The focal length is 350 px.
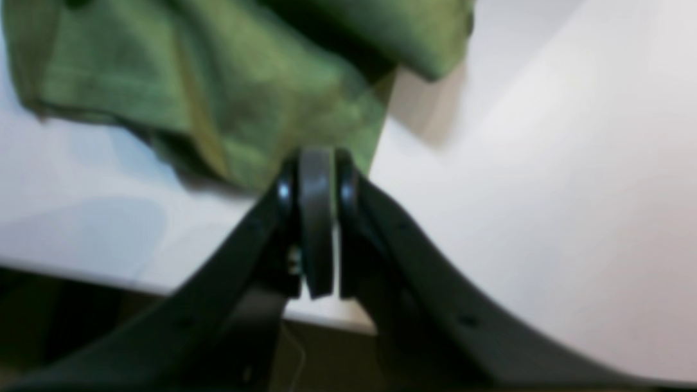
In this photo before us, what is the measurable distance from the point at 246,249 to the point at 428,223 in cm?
13.3

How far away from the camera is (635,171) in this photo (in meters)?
0.249

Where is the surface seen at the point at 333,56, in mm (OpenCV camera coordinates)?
(-7, -65, 164)

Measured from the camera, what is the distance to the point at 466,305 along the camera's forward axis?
6.1 cm

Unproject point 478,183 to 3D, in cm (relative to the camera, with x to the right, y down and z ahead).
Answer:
(7.3, -0.7, 20.1)

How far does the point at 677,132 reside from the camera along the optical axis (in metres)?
0.264

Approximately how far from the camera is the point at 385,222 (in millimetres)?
85

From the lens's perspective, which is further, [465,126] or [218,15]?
[465,126]

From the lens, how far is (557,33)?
21.6 cm

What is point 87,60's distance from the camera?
0.438 feet

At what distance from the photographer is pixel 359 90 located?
169mm

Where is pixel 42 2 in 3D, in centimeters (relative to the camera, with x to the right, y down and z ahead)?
(-11.6, -7.3, 12.6)

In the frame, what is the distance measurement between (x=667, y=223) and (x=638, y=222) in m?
0.033

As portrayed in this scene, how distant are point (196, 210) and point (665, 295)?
33.3 cm

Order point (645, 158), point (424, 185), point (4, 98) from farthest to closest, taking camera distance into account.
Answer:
point (645, 158) > point (424, 185) > point (4, 98)

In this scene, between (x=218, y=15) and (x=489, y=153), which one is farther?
(x=489, y=153)

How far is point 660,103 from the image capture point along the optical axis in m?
0.254

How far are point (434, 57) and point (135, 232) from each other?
14.8 cm

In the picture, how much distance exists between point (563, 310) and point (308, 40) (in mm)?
224

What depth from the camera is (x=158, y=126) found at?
0.136 meters

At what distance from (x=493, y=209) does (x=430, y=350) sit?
0.528ft

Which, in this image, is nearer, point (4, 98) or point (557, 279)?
point (4, 98)

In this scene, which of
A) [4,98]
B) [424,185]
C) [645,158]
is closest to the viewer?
[4,98]
